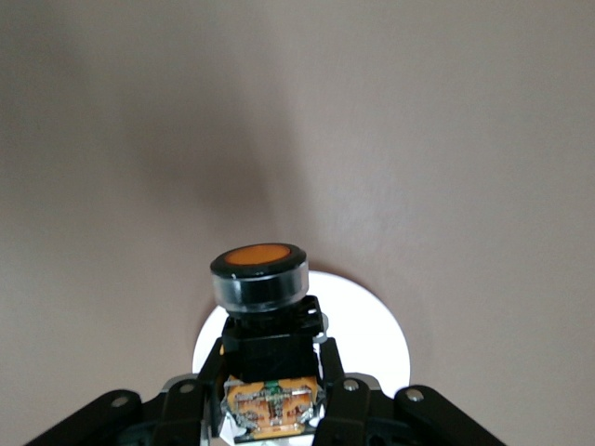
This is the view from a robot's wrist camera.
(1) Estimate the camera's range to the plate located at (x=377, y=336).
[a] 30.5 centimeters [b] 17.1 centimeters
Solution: [a]
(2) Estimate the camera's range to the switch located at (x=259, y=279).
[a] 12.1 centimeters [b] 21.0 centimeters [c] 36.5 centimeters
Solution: [a]
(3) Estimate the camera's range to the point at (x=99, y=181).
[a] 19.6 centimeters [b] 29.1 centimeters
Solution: [b]
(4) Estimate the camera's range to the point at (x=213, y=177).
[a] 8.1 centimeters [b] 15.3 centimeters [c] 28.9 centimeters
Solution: [c]
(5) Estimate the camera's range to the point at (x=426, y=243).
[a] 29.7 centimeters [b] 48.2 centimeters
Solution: [a]
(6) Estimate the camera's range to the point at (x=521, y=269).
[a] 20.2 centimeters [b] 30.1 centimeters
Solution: [b]
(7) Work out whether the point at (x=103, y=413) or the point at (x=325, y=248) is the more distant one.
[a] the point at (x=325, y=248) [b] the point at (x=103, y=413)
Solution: [a]
